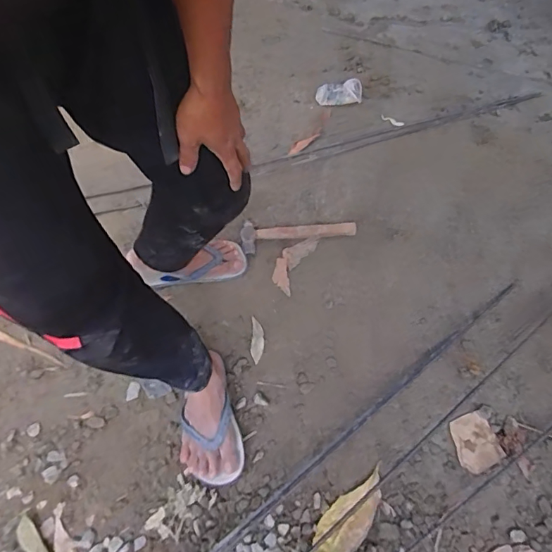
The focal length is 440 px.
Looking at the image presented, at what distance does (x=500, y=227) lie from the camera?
1.118m

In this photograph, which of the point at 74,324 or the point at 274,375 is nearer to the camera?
the point at 74,324

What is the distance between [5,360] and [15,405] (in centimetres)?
11.4

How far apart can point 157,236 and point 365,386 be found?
528 mm

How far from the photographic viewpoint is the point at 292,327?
1.070 metres

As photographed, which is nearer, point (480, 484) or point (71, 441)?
point (480, 484)

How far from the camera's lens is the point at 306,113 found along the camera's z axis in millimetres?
1398

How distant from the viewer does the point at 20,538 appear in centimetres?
89.6

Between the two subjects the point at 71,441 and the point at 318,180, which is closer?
the point at 71,441

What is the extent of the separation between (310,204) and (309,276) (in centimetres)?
22.9

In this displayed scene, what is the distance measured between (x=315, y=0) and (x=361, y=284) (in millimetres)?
1419

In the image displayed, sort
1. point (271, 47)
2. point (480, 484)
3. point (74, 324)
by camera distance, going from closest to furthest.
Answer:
point (74, 324)
point (480, 484)
point (271, 47)

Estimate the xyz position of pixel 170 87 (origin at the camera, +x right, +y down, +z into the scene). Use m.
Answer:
(-0.119, -0.222, 0.514)

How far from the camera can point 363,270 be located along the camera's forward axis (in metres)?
1.103

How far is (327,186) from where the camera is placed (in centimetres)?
124.7

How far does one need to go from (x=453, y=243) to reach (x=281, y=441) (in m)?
0.635

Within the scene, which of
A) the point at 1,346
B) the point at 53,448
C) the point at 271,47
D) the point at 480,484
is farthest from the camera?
the point at 271,47

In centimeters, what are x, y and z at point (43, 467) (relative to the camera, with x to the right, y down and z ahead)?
(-43.1, 35.7, 97.4)

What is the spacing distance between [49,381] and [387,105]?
47.26 inches

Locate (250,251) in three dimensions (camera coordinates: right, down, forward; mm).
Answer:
(-57, -72, 1156)

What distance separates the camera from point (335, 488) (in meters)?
0.896

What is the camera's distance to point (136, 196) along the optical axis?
127.4cm

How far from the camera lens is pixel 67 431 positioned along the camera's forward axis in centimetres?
100.5
